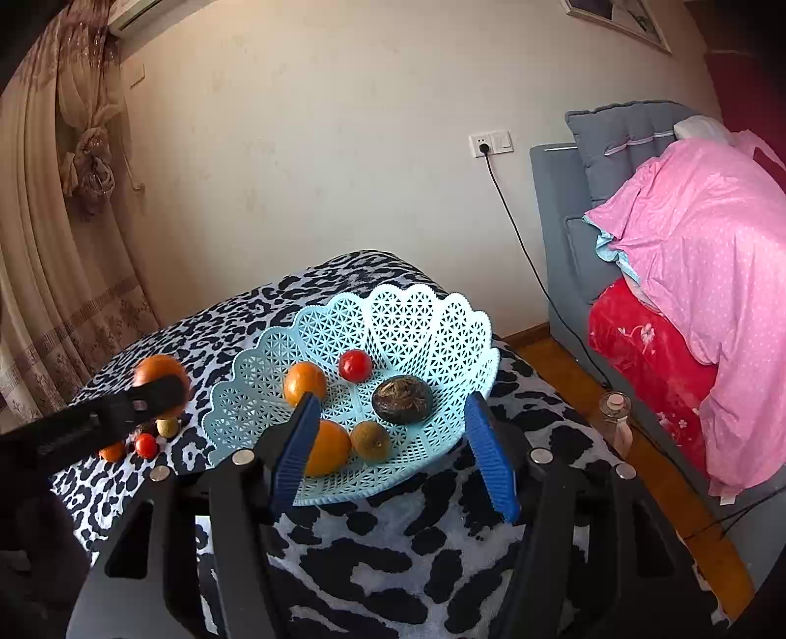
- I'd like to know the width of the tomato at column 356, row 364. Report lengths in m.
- ~0.030 m.
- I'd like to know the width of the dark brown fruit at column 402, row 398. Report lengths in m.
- ~0.042 m.
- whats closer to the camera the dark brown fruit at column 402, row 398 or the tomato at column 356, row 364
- The dark brown fruit.
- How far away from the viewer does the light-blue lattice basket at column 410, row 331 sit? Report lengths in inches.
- ~10.7 in.
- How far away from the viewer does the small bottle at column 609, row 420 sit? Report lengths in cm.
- ~66.1 cm.
